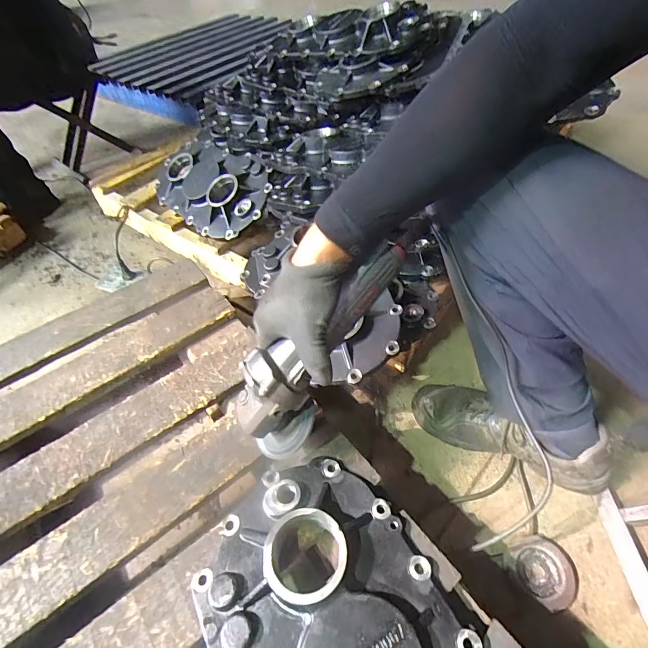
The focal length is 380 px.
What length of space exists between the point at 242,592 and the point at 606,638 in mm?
454

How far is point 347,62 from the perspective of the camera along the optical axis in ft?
2.54

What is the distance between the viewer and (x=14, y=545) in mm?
489

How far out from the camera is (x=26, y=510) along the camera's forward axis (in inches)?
18.93

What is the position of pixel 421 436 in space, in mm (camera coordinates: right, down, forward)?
(170, 197, 658)

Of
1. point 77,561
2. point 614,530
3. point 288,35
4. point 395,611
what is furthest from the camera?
point 288,35

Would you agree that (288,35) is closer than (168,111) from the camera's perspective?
Yes

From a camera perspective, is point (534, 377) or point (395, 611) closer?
point (395, 611)

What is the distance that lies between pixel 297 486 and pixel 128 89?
195.6 cm

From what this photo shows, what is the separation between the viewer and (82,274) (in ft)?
3.32

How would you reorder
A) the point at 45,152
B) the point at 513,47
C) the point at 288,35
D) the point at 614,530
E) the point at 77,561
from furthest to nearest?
1. the point at 45,152
2. the point at 288,35
3. the point at 614,530
4. the point at 77,561
5. the point at 513,47

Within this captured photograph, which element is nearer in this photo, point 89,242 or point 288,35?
point 288,35

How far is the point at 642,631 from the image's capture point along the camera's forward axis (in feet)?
1.53

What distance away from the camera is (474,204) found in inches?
15.00

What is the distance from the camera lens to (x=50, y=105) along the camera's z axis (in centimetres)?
124.5

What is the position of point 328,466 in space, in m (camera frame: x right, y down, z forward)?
(0.006, 0.183, 0.484)

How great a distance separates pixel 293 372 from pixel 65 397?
419mm

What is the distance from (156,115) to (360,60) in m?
1.41

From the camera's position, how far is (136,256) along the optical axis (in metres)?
1.06

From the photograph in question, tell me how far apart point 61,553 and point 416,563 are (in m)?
0.41

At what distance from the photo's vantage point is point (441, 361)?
760 millimetres

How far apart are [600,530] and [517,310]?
0.37m

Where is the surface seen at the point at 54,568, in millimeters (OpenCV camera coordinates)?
(-314, 285, 436)
